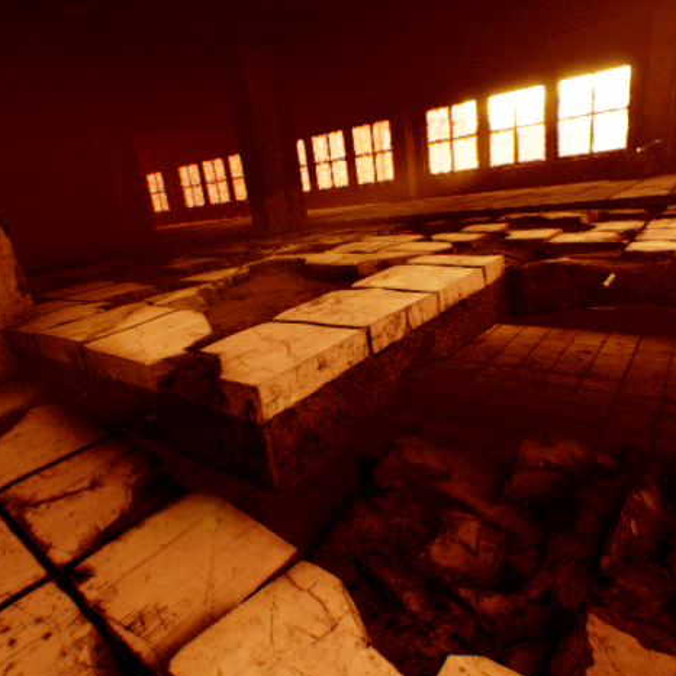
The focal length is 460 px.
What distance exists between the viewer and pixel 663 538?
11.0 ft

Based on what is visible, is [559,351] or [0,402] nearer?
[0,402]

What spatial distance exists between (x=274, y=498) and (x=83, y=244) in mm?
7606

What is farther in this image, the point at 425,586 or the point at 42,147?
the point at 42,147

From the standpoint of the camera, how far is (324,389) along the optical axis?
1526 mm

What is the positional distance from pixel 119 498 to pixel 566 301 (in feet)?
8.59

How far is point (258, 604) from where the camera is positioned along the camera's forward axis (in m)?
1.38

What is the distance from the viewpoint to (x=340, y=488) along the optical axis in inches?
224

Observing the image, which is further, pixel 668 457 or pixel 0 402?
pixel 668 457

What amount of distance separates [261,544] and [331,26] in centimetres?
710

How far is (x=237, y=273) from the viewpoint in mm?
3393

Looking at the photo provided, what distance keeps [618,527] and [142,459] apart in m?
2.93

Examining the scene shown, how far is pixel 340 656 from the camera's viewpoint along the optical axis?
121 cm

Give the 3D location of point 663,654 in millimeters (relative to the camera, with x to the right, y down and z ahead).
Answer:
(1695, 1650, 2410)

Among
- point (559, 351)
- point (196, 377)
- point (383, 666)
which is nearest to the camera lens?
point (383, 666)

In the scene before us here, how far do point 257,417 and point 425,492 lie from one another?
331 centimetres

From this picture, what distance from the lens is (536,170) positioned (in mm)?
9565

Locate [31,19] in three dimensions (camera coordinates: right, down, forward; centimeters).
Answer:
(-338, -351, 513)

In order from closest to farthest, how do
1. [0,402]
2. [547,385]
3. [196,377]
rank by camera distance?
[196,377] → [0,402] → [547,385]

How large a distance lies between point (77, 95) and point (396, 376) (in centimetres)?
929

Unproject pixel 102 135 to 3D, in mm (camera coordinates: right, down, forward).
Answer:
(-5180, -4448, 10225)

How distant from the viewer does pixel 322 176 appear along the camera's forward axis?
2384 inches

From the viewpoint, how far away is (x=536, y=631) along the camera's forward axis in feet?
9.85
